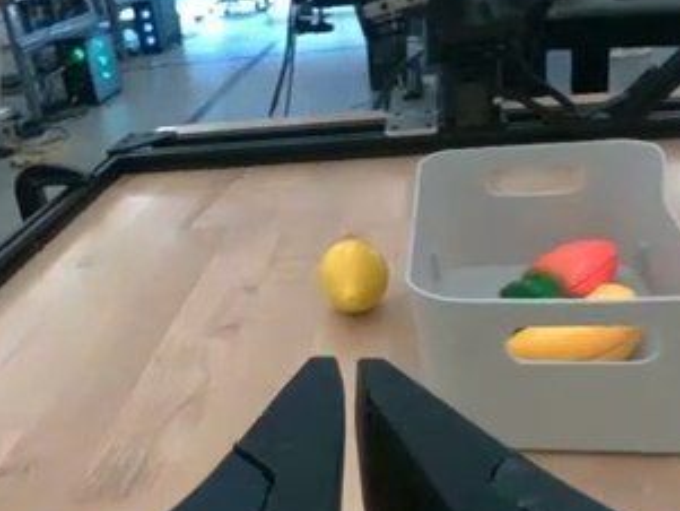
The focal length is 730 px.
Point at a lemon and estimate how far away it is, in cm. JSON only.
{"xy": [349, 274], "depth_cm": 43.4}
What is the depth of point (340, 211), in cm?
61.0
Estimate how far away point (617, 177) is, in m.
0.439
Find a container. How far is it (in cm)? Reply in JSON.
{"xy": [586, 317], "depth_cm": 28.4}
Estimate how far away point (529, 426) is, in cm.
31.4
